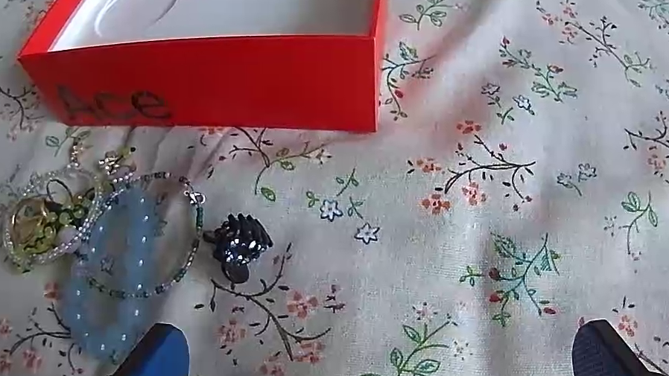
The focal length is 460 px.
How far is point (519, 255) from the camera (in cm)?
18.5
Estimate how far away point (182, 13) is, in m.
0.204
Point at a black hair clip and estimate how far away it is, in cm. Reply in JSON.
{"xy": [241, 240], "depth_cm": 16.6}
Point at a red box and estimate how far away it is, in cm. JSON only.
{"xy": [246, 65], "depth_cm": 17.2}
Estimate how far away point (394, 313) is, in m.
0.169
